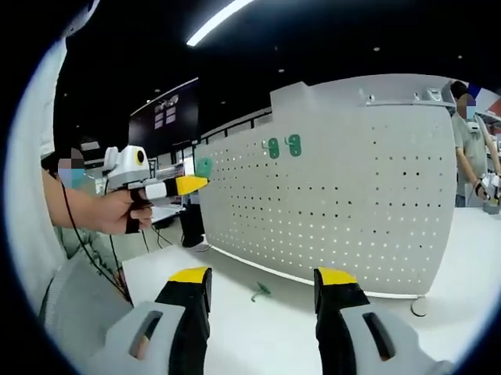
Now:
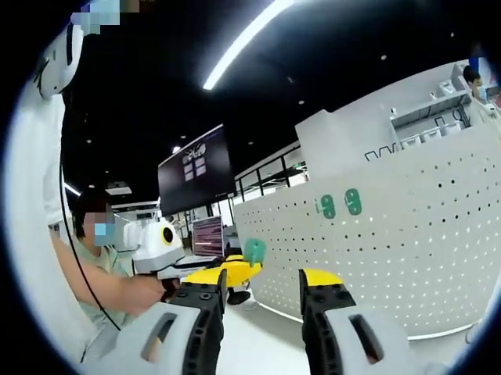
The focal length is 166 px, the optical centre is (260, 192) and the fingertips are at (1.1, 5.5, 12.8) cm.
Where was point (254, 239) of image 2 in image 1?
[205, 159]
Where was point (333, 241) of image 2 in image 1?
[275, 178]
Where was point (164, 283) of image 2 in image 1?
[132, 193]
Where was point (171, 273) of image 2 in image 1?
[138, 185]
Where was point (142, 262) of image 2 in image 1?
[117, 177]
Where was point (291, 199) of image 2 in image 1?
[244, 142]
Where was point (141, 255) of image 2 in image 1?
[117, 172]
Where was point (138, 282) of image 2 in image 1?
[111, 196]
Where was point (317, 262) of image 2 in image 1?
[261, 198]
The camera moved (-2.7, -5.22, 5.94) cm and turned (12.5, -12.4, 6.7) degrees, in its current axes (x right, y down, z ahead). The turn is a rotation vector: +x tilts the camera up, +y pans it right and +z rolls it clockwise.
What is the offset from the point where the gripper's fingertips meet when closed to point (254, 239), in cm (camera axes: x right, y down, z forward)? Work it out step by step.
In image 1: (205, 159)
Lens distortion: too large to triangulate
Depth ~ 20.2 cm
Right of the camera ~ -0.7 cm
Down from the camera ~ 5.9 cm
From the fingertips = (right, down, depth) - fingertips = (-0.7, 5.9, 20.2) - (1.1, 5.5, 12.8) = (-1.8, 0.4, 7.4) cm
Between the fingers? no
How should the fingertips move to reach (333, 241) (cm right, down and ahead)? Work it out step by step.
In image 1: (275, 178)
Lens distortion: too large to triangulate
Depth ~ 28.1 cm
Right of the camera ~ 13.7 cm
Down from the camera ~ 9.2 cm
From the fingertips = (right, down, depth) - fingertips = (13.7, 9.2, 28.1) - (1.1, 5.5, 12.8) = (12.6, 3.7, 15.3) cm
Between the fingers? no
